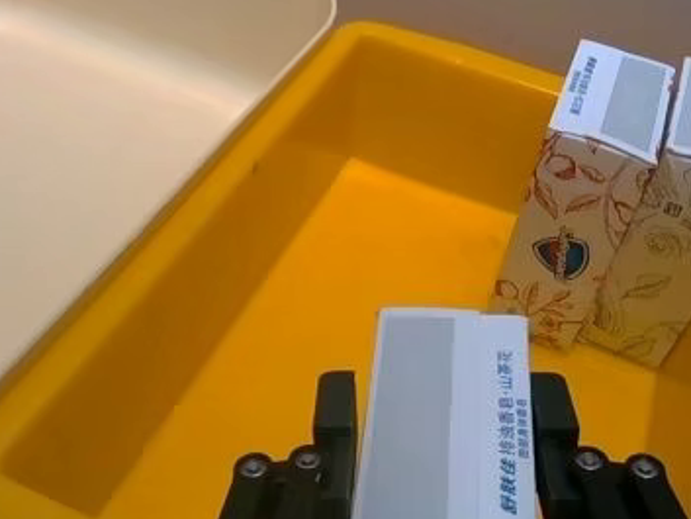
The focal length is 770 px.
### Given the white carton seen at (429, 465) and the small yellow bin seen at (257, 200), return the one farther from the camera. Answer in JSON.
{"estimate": "small yellow bin"}

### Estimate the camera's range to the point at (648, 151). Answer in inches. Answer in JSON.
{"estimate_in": 9}

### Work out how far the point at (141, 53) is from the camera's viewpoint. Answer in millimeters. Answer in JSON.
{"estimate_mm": 402}

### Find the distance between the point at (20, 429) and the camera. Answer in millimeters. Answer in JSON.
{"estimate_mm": 184}

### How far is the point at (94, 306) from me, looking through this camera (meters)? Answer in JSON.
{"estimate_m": 0.21}

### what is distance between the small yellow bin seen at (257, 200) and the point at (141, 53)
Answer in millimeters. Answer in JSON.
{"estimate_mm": 173}

